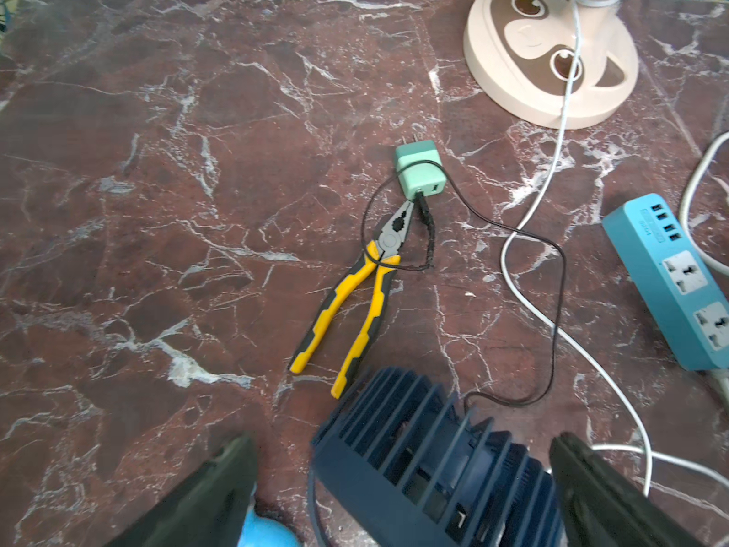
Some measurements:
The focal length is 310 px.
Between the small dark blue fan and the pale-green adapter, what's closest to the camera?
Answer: The small dark blue fan.
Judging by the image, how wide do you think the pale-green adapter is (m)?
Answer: Approximately 0.044m.
